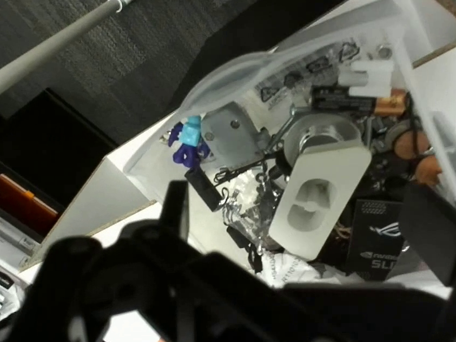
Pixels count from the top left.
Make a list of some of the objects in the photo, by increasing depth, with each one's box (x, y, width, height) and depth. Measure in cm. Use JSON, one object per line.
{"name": "white plastic part", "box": [348, 60, 47, 37], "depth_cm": 19.4}
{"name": "white plastic part", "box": [338, 70, 30, 17], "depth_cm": 20.5}
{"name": "battery", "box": [310, 86, 98, 30], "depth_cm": 21.1}
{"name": "white plastic part", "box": [269, 140, 102, 121], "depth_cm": 21.3}
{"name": "copper coin", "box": [393, 130, 37, 30], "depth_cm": 22.4}
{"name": "blue toy figure", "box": [168, 115, 42, 54], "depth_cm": 25.0}

